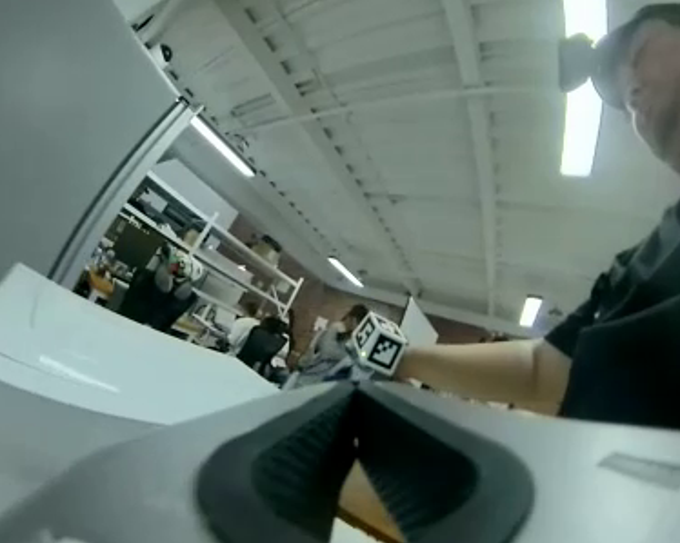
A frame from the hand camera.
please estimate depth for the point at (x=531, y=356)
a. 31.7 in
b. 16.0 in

b

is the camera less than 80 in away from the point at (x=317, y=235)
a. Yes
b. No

b

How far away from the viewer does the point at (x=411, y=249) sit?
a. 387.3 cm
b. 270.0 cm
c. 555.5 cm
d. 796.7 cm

a

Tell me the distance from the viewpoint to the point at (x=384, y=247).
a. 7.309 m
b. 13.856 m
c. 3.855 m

c

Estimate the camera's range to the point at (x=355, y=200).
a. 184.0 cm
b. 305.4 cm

b

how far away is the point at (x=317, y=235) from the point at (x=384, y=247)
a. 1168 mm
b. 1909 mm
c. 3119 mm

a

